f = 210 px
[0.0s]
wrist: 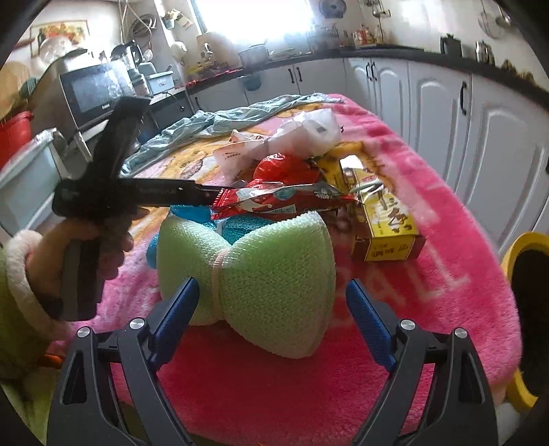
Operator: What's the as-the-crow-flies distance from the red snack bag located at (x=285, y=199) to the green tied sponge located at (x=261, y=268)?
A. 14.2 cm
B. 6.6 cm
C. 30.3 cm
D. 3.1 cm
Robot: B.
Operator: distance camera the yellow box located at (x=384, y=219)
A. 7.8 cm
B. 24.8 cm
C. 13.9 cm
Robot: C.
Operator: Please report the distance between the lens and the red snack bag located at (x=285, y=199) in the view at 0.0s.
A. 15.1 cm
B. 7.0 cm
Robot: A.
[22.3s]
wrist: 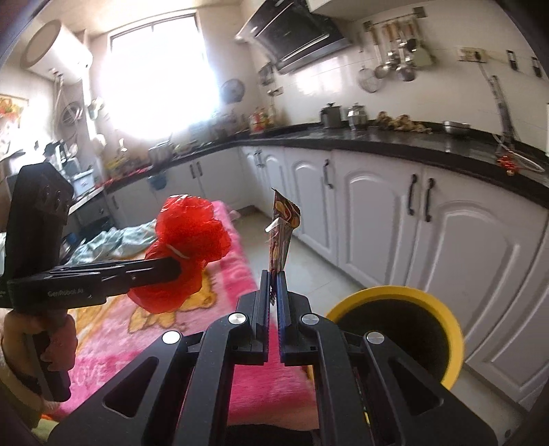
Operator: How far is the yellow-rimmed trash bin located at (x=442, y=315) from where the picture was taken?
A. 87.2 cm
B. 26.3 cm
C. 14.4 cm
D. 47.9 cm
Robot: B.
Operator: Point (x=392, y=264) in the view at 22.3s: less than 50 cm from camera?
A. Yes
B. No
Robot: B.
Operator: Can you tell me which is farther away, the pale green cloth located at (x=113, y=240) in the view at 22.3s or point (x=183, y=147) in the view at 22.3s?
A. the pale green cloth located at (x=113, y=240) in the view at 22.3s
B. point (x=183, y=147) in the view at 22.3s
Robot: B.
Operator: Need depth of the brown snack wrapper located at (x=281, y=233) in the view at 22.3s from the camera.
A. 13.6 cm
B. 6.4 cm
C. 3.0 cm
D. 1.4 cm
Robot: A.
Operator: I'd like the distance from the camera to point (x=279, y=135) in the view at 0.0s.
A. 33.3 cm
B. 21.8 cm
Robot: B.
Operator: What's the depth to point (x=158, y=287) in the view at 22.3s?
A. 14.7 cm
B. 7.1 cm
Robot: A.
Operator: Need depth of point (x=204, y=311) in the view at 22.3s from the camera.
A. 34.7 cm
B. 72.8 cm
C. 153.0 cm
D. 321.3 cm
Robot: A.
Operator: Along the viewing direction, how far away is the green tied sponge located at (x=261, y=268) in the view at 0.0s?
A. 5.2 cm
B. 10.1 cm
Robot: B.
